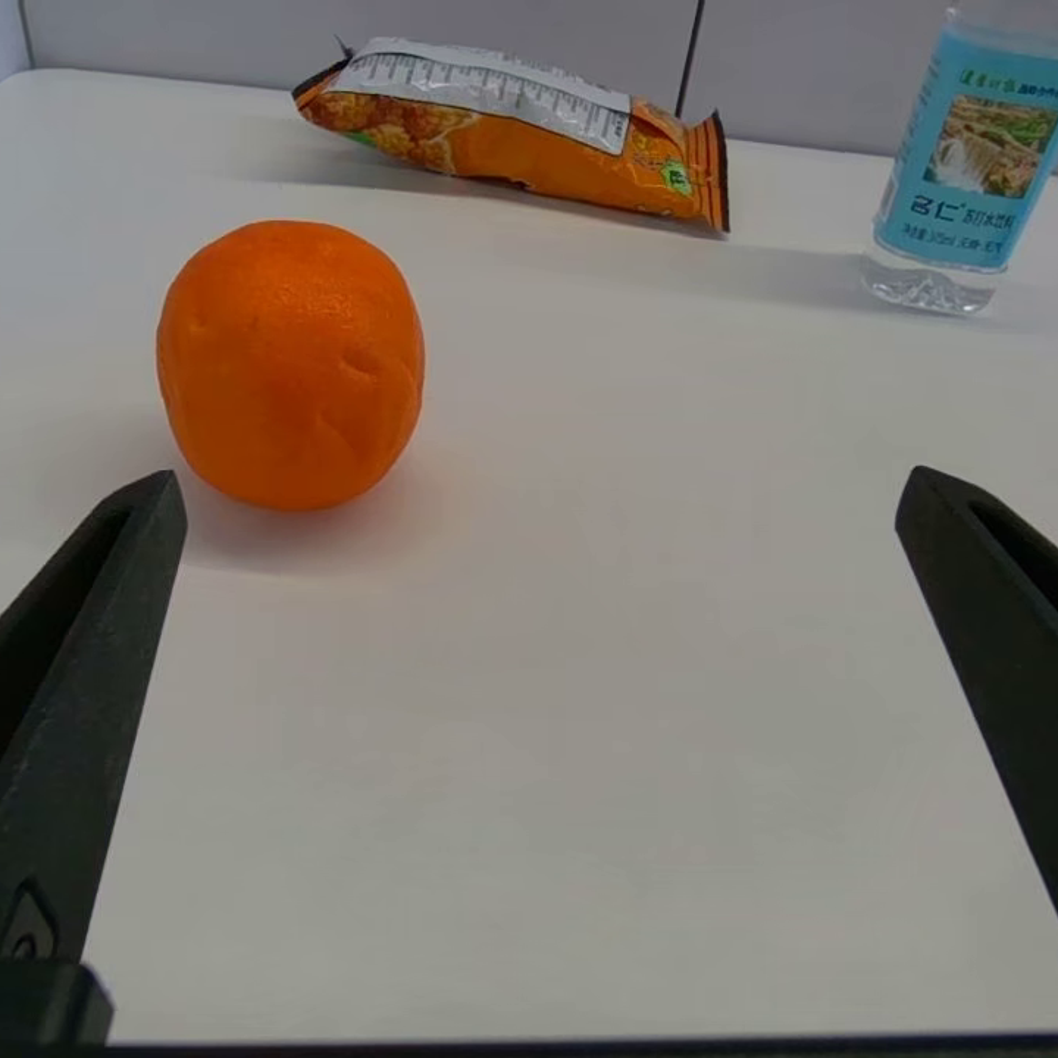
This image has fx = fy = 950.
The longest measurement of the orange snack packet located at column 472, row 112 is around 22cm.
